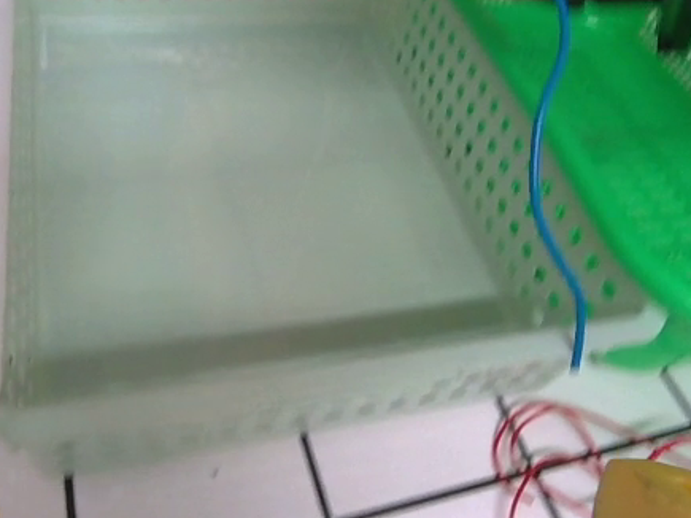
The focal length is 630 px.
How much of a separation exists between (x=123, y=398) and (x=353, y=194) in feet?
0.70

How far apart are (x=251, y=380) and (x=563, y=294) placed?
16.9 cm

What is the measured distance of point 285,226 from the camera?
0.34 meters

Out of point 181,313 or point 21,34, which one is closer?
point 181,313

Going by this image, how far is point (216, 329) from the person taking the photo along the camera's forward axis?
0.30 metres

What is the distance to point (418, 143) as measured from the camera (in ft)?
1.34

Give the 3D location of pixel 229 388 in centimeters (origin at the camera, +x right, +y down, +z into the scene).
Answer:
(-3.7, 4.1, 19.5)

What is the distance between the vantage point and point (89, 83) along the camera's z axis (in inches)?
14.73

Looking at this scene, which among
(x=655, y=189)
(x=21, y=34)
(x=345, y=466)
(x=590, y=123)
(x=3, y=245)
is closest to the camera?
(x=3, y=245)

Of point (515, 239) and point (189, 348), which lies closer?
point (189, 348)

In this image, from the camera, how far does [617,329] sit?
247mm

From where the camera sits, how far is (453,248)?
36.1 cm

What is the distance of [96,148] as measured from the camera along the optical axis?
34.5cm

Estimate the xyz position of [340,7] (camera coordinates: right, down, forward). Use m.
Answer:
(-0.004, -0.186, 0.465)

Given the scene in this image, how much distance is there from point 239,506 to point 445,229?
0.19m

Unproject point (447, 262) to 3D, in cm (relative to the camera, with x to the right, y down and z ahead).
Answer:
(5.5, 0.2, 35.5)

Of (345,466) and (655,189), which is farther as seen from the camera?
(655,189)

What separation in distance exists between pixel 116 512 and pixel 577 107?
0.41 metres

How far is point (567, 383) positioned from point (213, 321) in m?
0.18

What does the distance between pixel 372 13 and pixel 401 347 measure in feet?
0.87

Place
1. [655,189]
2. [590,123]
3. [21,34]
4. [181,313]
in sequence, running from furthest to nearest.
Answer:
[590,123] → [655,189] → [21,34] → [181,313]

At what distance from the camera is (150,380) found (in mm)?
273

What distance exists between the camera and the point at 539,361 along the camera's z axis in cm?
23.5
